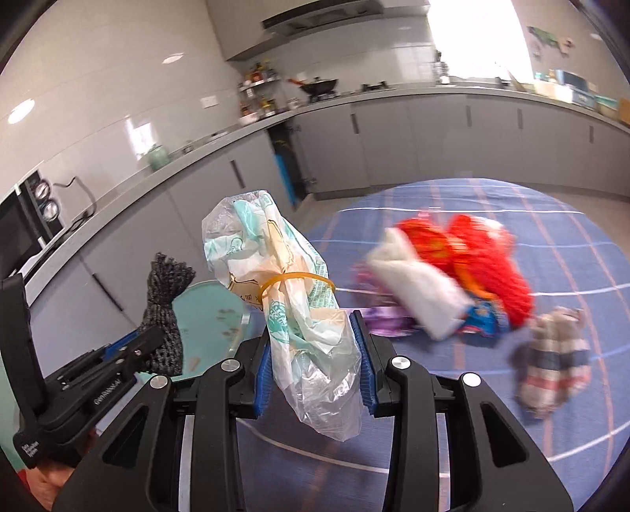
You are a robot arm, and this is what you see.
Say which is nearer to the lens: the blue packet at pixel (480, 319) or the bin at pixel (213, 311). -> the blue packet
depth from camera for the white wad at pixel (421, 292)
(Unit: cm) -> around 18.5 cm
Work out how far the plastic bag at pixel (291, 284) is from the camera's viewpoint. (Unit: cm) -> around 10.7 cm
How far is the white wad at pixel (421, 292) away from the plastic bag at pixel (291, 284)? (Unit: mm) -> around 127 mm
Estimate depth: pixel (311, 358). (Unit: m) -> around 0.098 m
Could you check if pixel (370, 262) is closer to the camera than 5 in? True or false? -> false
